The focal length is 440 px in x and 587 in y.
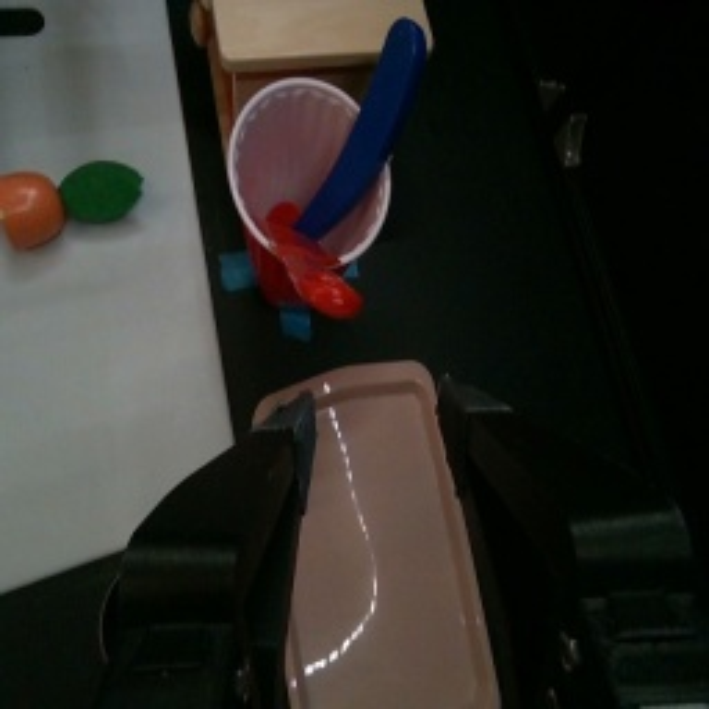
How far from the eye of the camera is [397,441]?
0.366 metres

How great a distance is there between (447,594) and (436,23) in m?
0.466

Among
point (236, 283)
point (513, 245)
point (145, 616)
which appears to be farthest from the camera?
point (513, 245)

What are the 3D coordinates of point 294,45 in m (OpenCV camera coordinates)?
(-0.043, -0.168, 0.311)

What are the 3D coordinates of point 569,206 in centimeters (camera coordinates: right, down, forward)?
(23.5, -12.3, 47.3)

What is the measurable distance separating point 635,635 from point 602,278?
1.483 feet

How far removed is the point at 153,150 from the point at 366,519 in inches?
11.60

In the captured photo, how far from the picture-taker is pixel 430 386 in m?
0.378

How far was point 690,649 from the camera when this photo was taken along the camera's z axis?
0.221ft

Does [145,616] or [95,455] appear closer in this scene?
[145,616]

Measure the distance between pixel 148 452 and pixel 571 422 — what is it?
0.368 m

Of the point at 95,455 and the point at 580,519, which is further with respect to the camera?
the point at 95,455

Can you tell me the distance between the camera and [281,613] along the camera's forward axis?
104mm

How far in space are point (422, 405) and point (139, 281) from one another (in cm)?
24.5

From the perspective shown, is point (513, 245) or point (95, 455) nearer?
point (95, 455)

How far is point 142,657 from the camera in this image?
6.8 cm

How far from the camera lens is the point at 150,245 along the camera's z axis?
35.3 centimetres

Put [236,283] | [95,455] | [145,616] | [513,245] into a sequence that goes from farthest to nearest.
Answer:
[513,245] > [236,283] > [95,455] > [145,616]

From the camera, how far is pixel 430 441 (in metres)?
0.372

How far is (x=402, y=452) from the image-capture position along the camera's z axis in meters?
0.365

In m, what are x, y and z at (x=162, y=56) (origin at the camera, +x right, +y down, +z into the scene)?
(-0.177, -0.207, 0.398)

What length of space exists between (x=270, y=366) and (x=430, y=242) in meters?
0.183

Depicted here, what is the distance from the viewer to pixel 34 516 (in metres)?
0.291
